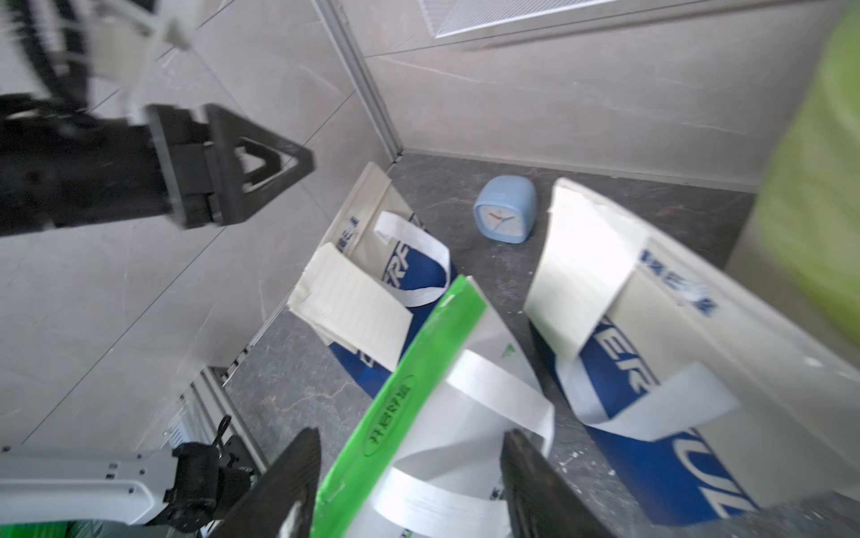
Question: Going 0.57 meters along the direction the fingers point: short of the small blue clock still?
Options: Yes | No
Answer: No

Question: How big is the sideways gap from the hand to the small blue clock, and which way?
Options: 0.14 meters to the right | 0.14 meters to the left
Answer: 0.14 meters to the right

